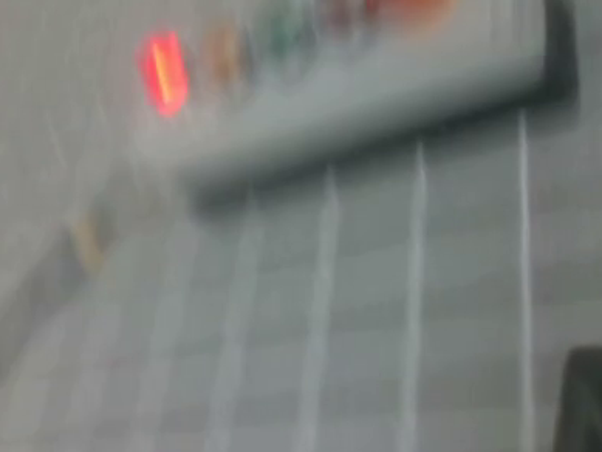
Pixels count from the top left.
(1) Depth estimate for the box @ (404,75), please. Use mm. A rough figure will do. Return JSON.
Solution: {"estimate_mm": 389}
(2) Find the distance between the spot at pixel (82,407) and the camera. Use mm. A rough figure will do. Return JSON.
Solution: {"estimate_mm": 487}
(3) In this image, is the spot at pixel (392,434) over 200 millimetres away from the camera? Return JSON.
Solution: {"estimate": true}
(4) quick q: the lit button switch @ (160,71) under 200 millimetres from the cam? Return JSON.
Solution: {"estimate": false}
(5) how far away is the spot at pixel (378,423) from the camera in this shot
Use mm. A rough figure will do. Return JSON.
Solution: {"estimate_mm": 370}
